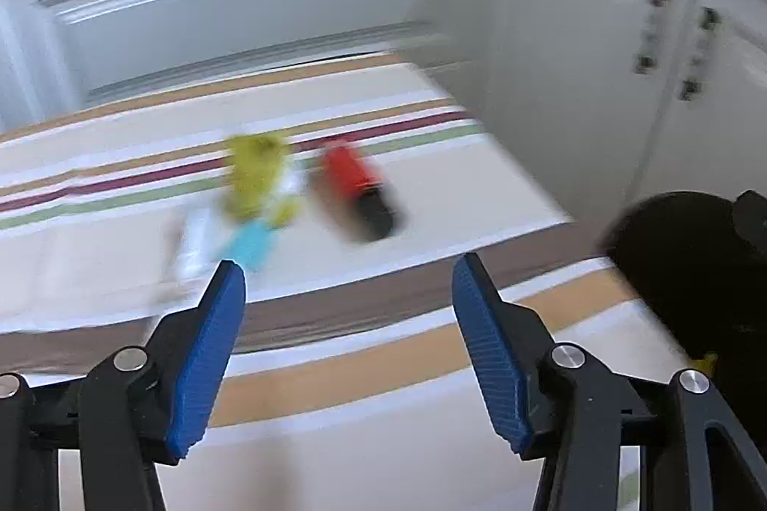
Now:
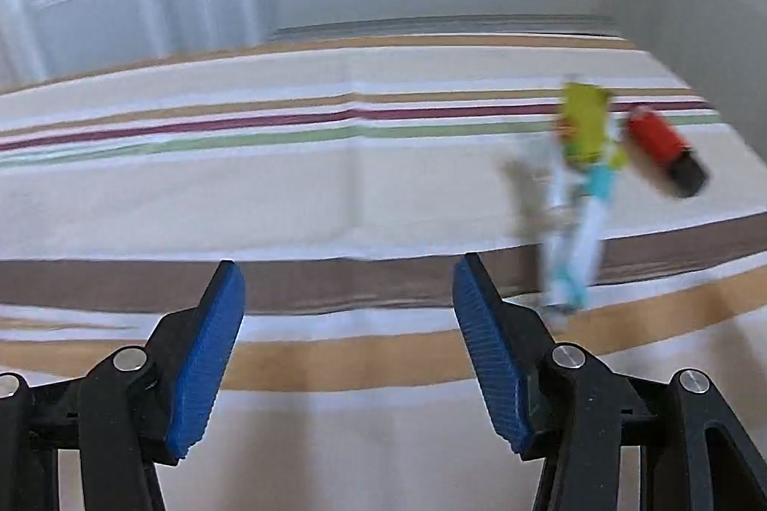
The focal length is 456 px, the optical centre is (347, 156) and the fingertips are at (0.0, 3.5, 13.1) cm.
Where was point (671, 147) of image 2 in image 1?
[354, 187]
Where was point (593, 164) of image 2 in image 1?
[253, 220]
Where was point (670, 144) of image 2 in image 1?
[354, 183]
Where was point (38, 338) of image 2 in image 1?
out of view
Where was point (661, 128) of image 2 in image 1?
[350, 164]
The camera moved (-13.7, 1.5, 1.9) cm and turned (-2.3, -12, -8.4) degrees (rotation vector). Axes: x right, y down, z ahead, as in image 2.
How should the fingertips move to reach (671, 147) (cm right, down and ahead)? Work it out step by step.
In image 1: (354, 187)
Lens distortion: too large to triangulate
Estimated depth ≈ 21.8 cm
Right of the camera ≈ 19.0 cm
Down from the camera ≈ -0.5 cm
From the fingertips = (right, down, depth) − fingertips = (19.0, -0.5, 21.8) − (0.0, 3.5, 13.1) = (19.0, -4.0, 8.7) cm
Would closing now pinch that exact spot? no
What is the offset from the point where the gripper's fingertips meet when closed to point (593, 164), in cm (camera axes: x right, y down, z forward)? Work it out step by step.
In image 1: (253, 220)
Lens distortion: too large to triangulate
Estimated depth ≈ 22.8 cm
Right of the camera ≈ 13.7 cm
Down from the camera ≈ 0.4 cm
From the fingertips = (right, down, depth) − fingertips = (13.7, 0.4, 22.8) − (0.0, 3.5, 13.1) = (13.7, -3.1, 9.7) cm
Would closing now pinch that exact spot? no
